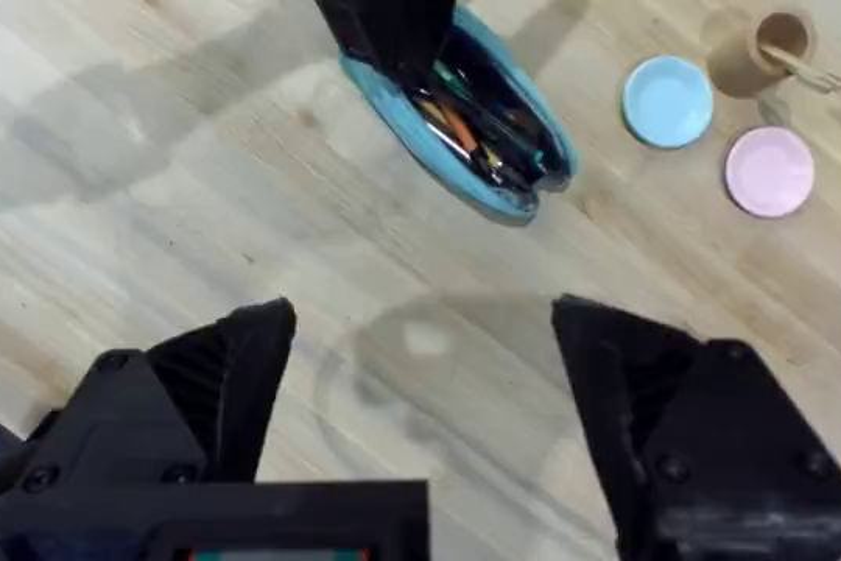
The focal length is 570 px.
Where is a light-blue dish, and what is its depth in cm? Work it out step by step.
Location: (670, 100)
Edges: (620, 102), (712, 102)
Apparent span = 712 − 620 = 92 px
Actual span ≈ 8.1 cm
Distance from the camera = focal length × actual span / apparent span = 570 × 8.1 / 92 = 50.2 cm
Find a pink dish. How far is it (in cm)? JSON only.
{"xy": [770, 169], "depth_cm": 50.6}
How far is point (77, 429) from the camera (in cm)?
12.5
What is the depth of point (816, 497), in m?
0.099
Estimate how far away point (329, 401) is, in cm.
49.6
